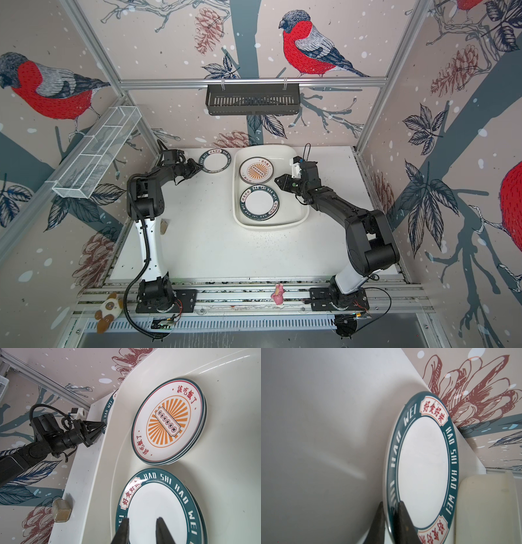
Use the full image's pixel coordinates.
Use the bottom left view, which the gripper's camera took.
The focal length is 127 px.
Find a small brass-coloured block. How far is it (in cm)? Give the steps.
Location: (62, 510)
Edges: (62, 498), (62, 522)
Size in pixels = 522 - 498 = 24 px
True size ≈ 9.3 cm
Depth = focal length · true size / size in pixels = 127 · 9.3 / 24 = 49.2 cm
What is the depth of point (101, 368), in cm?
48.5
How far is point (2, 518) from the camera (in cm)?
53.3
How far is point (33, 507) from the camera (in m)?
0.601
